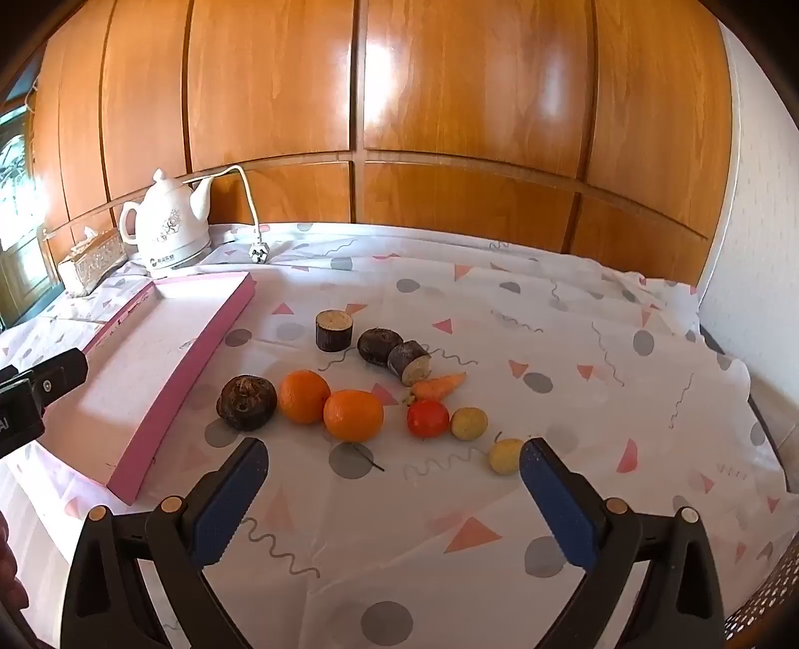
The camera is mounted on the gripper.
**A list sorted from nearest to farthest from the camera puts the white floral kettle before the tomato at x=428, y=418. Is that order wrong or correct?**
Wrong.

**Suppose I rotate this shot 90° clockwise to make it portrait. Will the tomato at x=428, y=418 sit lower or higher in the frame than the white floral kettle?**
Lower.

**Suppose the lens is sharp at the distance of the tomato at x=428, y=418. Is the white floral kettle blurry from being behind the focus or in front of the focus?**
Behind the focus.

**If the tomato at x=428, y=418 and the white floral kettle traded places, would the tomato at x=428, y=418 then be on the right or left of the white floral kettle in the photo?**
Left.

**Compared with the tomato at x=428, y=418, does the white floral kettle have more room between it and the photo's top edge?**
No.

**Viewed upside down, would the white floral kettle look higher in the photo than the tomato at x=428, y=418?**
No.

